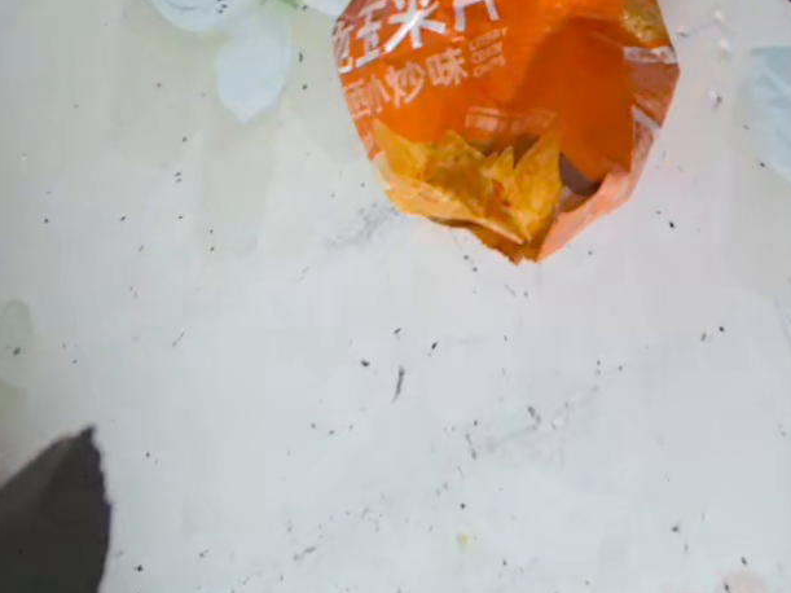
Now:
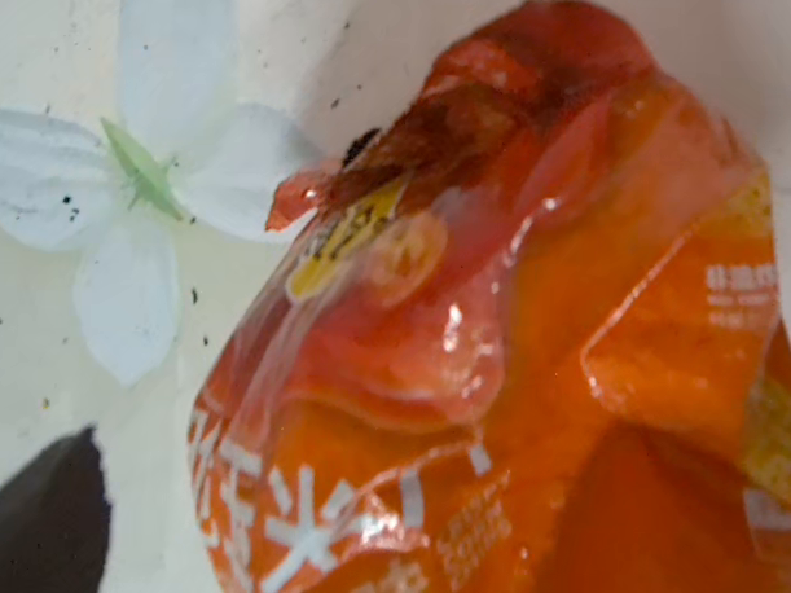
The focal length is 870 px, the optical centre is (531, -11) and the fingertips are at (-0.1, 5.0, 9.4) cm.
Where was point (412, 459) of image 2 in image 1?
out of view
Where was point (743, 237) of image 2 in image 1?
out of view
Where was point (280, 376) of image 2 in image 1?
out of view
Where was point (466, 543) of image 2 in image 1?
[482, 53]
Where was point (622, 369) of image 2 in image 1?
out of view
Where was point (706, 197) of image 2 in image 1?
out of view
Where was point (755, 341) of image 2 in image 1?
out of view
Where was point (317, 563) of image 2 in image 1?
[414, 37]
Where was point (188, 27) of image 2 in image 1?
out of view
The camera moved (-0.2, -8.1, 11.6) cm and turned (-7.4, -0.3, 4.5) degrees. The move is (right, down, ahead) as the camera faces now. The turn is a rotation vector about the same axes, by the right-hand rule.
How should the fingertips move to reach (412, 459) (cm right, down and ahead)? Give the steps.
In image 1: out of view, so can't triangulate
Depth ≈ 10.4 cm
Right of the camera ≈ -1.4 cm
Down from the camera ≈ 5.2 cm
Offset = (right, down, depth) − fingertips = (-1.4, 5.2, 10.4) − (-0.1, 5.0, 9.4) = (-1.3, 0.2, 1.0) cm
Would closing now pinch that exact spot? maybe
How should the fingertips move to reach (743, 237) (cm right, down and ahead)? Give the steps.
In image 1: out of view, so can't triangulate
Depth ≈ 11.1 cm
Right of the camera ≈ 2.7 cm
Down from the camera ≈ 3.0 cm
Offset = (right, down, depth) − fingertips = (2.7, 3.0, 11.1) − (-0.1, 5.0, 9.4) = (2.8, -2.0, 1.7) cm
Would closing now pinch that exact spot? no
